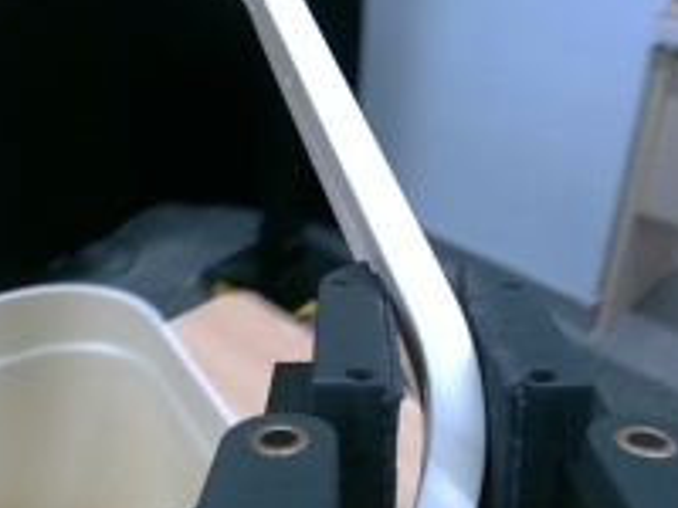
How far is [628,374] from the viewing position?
1.551 m

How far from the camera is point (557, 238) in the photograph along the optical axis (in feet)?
5.421

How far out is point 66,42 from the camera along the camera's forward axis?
57.45 inches

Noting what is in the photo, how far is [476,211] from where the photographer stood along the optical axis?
5.850 ft

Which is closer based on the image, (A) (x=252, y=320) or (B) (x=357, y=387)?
(B) (x=357, y=387)

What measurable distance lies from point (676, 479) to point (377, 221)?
52 mm

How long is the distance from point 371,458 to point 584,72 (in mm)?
1510

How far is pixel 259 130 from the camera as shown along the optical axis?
66.52 inches

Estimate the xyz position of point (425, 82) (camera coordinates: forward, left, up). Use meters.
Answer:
(1.743, -0.204, 0.402)

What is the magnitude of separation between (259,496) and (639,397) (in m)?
1.577

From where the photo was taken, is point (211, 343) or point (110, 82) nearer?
point (211, 343)

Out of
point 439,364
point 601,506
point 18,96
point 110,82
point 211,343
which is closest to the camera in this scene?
point 601,506

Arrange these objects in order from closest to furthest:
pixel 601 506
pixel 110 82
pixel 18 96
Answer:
pixel 601 506 → pixel 18 96 → pixel 110 82

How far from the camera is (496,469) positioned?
0.079 metres

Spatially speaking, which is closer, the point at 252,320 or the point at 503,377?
the point at 503,377

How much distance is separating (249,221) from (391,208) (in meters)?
2.009

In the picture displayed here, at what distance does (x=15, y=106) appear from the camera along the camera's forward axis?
4.748 feet

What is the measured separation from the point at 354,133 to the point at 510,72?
1.541 m

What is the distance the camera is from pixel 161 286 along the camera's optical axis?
1.835 metres

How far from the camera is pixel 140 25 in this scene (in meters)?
1.550

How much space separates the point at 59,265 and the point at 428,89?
98.5cm

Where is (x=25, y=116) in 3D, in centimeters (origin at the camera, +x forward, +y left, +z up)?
(147.3, 61.8, 27.0)

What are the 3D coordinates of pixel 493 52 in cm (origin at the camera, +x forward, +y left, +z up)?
(158.4, -33.1, 43.2)
